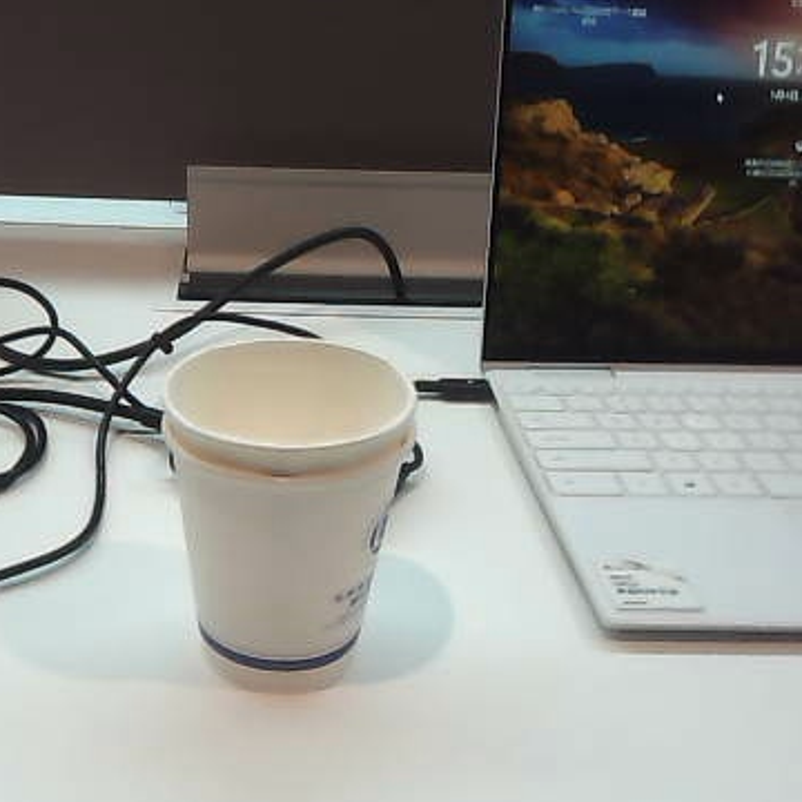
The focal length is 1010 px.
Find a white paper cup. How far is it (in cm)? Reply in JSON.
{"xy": [297, 553], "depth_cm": 28.6}
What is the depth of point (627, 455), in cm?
44.2
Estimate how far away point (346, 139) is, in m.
0.68
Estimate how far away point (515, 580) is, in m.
0.38
